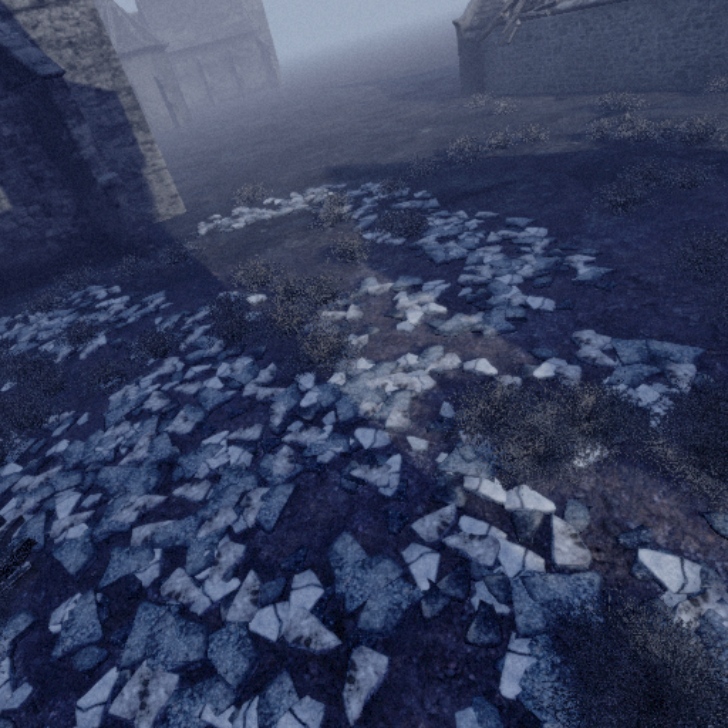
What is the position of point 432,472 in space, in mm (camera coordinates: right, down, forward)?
(757, 1208, 4996)

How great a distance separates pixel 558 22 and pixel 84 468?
22807 millimetres

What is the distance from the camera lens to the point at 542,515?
169 inches

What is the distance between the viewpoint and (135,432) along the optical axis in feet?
21.8

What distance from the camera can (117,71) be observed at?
14.8 meters

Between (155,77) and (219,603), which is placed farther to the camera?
(155,77)

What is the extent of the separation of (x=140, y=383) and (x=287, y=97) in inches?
1977

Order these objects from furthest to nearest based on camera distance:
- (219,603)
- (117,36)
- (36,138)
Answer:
(117,36) > (36,138) > (219,603)

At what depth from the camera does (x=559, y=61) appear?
63.8ft

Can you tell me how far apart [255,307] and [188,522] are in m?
5.25

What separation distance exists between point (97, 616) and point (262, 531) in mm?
1745

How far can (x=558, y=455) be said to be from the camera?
448cm

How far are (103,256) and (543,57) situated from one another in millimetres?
19444

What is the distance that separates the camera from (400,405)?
5915 millimetres

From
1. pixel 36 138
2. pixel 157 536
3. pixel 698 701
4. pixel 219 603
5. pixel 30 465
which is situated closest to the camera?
pixel 698 701

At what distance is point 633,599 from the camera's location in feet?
11.8

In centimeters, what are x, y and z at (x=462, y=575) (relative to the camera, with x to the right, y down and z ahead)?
(87, 187, 398)

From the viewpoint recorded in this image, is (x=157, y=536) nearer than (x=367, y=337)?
Yes

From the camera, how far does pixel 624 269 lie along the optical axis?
757cm

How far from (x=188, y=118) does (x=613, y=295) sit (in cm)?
5736

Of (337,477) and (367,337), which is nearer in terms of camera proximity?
(337,477)

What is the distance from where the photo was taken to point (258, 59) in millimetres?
64121

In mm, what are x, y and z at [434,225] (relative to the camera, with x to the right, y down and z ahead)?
(1635, -3220, 10773)
